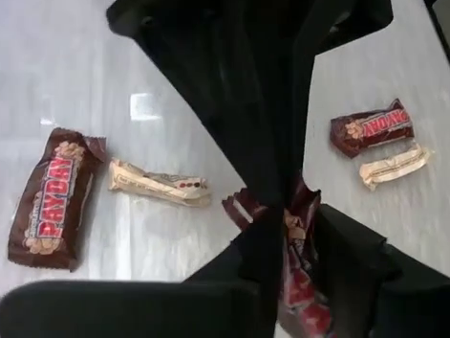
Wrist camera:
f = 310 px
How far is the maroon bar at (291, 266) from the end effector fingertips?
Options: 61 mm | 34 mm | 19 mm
19 mm
